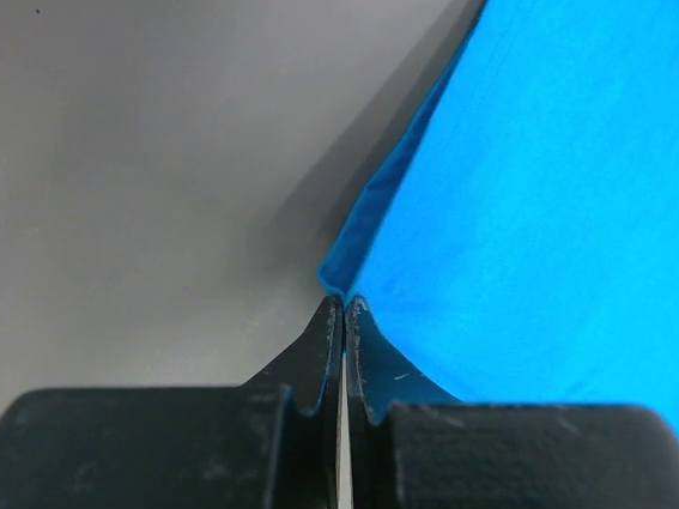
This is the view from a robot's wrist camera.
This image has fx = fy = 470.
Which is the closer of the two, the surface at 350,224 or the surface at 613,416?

the surface at 613,416

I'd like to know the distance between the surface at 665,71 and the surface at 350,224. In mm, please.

187 millimetres

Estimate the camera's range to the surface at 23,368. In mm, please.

135 millimetres

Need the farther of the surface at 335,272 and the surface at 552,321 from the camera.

the surface at 552,321

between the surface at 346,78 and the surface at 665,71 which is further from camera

the surface at 665,71

